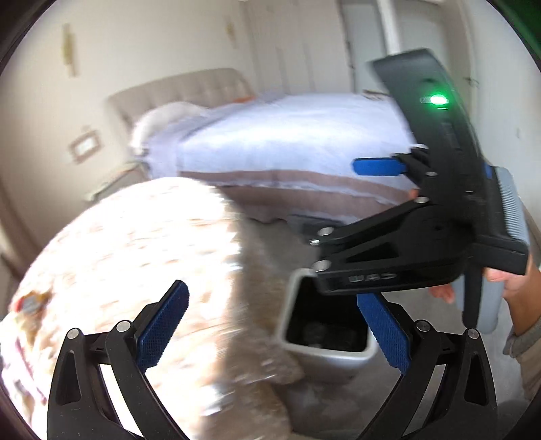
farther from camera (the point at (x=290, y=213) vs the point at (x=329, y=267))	the point at (x=290, y=213)
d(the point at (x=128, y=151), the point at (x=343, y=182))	160.4 cm
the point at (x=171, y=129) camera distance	127.8 cm
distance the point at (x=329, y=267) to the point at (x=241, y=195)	99.8 cm
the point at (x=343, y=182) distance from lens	74.9 cm
